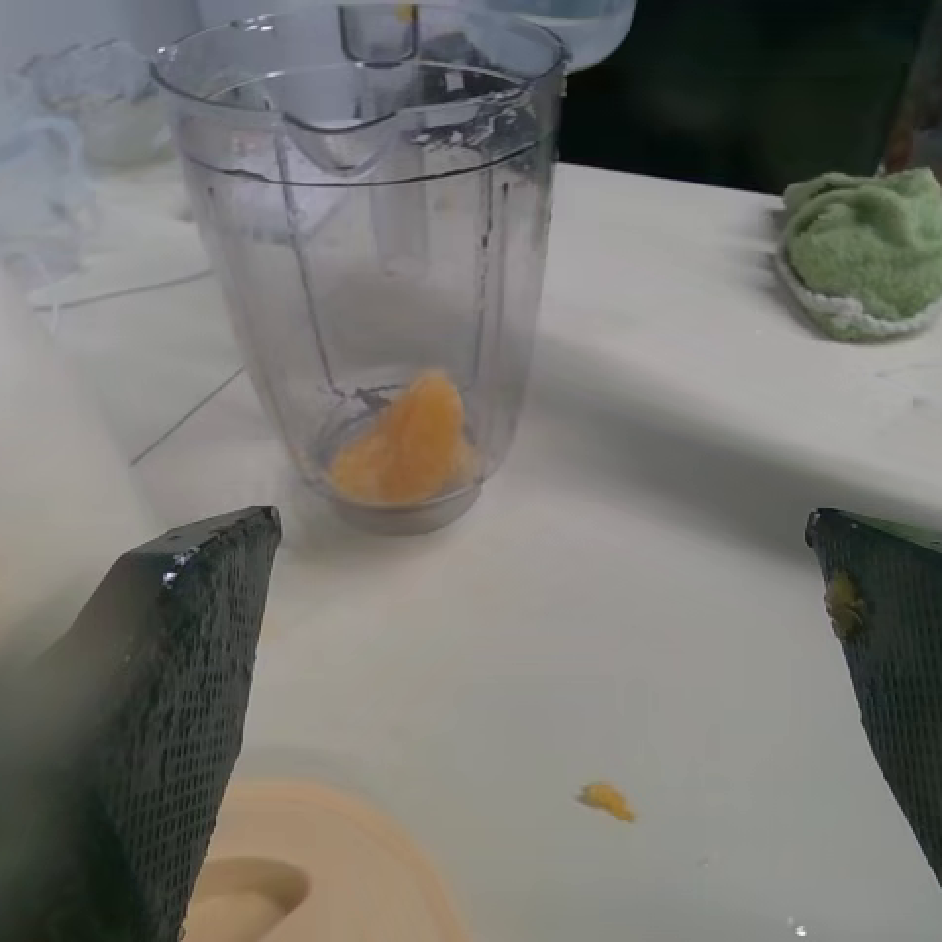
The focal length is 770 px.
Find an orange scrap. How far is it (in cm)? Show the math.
Location: (603, 797)
Edges: (584, 788), (631, 808)
Size in the image = √((631 - 584)² + (808 - 788)²) = 51 px
Physical size ≈ 1.6 cm
Depth = focal length · physical size / size in the image = 770 · 1.6 / 51 = 24.2 cm
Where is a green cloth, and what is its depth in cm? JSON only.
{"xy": [868, 246], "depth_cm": 44.1}
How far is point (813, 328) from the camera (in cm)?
45.1
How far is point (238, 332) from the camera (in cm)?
26.4
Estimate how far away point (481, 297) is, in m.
0.258
